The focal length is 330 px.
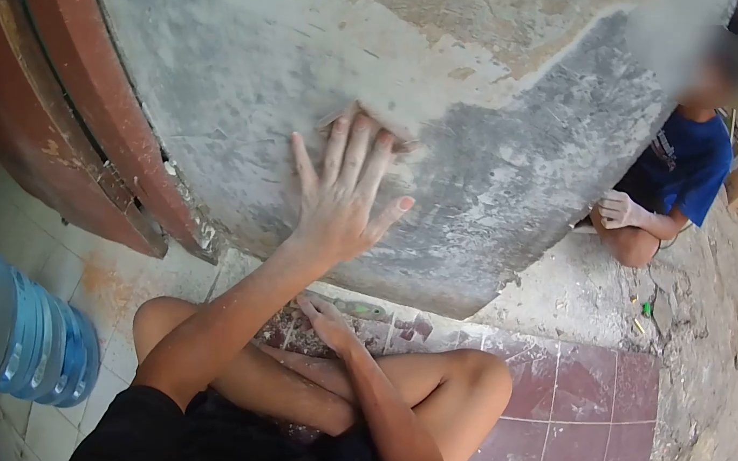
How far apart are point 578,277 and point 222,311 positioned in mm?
872

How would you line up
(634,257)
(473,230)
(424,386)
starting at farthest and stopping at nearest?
(634,257), (424,386), (473,230)

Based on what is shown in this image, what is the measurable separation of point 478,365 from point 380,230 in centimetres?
29.1

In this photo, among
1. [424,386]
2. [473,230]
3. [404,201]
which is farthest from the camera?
[424,386]

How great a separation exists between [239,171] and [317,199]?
0.154 meters

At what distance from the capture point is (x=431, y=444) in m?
0.390

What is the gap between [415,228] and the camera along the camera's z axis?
16.55 inches

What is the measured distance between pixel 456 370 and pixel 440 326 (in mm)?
216

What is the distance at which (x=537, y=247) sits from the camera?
0.371 metres

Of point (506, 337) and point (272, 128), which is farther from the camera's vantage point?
point (506, 337)

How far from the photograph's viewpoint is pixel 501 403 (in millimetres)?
436

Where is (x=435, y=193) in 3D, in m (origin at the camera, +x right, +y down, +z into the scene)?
(0.072, -0.040, 0.352)

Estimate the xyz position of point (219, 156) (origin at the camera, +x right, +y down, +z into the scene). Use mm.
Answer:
(-202, -100, 409)

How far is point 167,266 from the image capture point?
2.247 ft

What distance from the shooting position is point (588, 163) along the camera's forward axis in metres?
0.244

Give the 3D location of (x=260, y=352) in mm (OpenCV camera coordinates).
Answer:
(-195, 222, 549)

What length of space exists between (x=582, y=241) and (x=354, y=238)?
2.667 feet

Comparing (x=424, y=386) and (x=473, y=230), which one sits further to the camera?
(x=424, y=386)

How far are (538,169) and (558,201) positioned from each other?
2.09 inches

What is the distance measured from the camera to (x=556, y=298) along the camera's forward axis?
2.464 ft

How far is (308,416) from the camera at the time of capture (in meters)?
0.496

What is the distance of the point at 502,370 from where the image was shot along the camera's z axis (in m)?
0.456

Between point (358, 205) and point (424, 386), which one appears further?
point (424, 386)
